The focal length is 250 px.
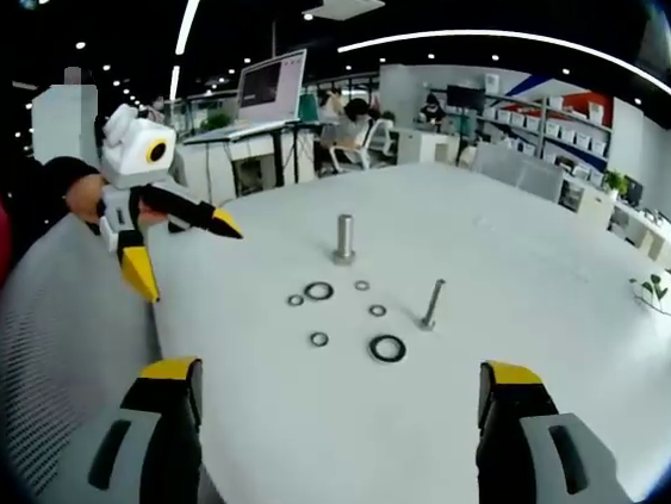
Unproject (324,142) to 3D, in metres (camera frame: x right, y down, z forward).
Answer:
(-0.103, -1.107, 2.388)

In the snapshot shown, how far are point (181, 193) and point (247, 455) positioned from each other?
27.0 cm

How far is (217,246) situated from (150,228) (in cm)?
21.7

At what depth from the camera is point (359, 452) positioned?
0.447ft

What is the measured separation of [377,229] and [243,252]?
0.735 ft

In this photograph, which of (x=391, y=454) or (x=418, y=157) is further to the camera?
(x=418, y=157)

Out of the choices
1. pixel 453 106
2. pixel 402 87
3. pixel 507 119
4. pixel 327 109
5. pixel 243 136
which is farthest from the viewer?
pixel 402 87

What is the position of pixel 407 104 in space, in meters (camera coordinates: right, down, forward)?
(1.349, -2.754, 4.017)

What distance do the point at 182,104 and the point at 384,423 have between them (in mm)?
4745

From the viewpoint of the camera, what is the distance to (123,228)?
0.536 feet

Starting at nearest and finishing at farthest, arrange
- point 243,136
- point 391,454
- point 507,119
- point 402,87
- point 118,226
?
point 391,454 < point 118,226 < point 243,136 < point 507,119 < point 402,87

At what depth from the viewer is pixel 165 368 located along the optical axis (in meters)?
0.064

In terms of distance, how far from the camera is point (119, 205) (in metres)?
0.167

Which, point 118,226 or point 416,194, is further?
point 416,194

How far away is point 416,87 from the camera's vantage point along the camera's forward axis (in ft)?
12.490

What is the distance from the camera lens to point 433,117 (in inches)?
133.42

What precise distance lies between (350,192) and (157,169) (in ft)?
1.507

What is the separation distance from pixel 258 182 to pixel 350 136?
1018 millimetres

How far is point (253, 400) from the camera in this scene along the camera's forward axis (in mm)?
169

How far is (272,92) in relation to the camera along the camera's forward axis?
74.5cm

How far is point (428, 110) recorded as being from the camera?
3.391 m

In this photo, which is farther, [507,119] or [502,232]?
[507,119]

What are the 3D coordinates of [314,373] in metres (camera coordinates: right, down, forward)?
(-0.018, 0.103, 0.196)
